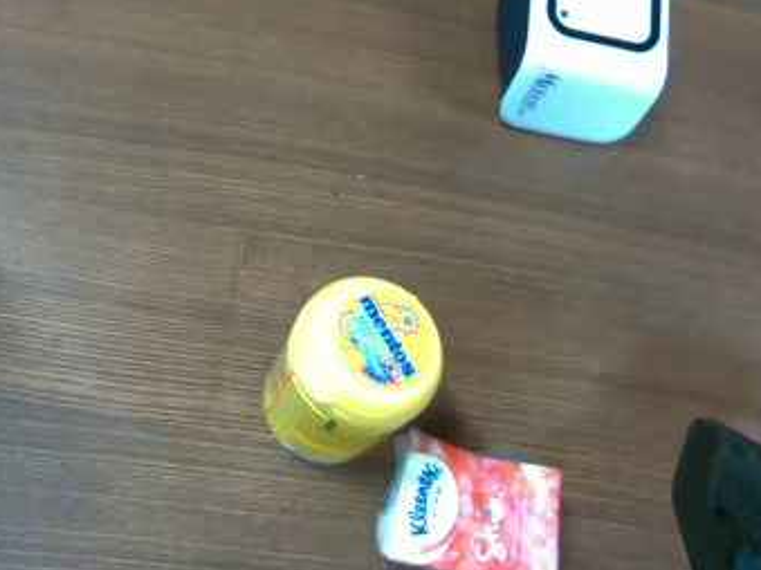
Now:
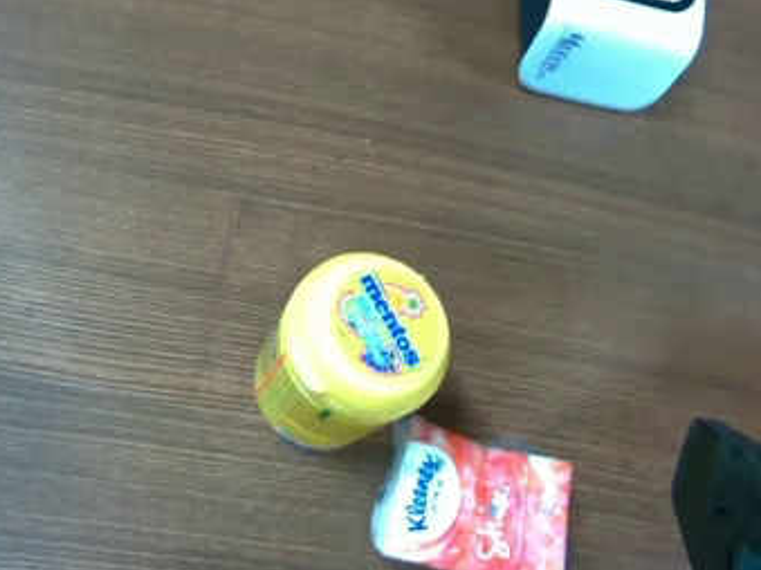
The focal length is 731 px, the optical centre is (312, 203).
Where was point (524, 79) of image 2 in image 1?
[505, 117]
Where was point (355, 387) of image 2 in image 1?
[358, 396]
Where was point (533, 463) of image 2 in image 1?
[524, 470]
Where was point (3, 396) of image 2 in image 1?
[31, 420]
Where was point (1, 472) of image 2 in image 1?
[30, 491]
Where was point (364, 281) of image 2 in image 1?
[363, 301]
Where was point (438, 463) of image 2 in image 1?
[437, 471]
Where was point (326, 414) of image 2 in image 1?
[332, 424]
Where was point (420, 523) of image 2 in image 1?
[422, 528]
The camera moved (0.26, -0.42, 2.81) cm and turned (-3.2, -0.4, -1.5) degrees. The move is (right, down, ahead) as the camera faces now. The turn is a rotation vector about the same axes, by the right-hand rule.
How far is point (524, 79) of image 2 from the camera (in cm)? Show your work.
Same point in image 1: (505, 117)
Lens distortion: small
Corrected for the turn = (505, 117) rotated by (3.2, 0.4, 1.5) degrees = (515, 80)
Disparity in x = 515 - 524 = -9 px, too small to triangulate
Depth by eye ≈ 42.0 cm
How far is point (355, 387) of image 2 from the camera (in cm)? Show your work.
Same point in image 1: (358, 396)
Lens distortion: small
Corrected for the turn = (358, 396) rotated by (3.2, 0.4, 1.5) degrees = (358, 354)
Disparity in y = 354 - 387 = -33 px
Pixels from centre = 354 - 203 = 151 px
Depth = (focal length × move down - pixels from centre × move ahead) / disparity = (731 × (-0.42) - 151 × 2.81) / (-33) = (-307.02 - 424.31) / (-33) = -731.33 / (-33) = 22.2 cm
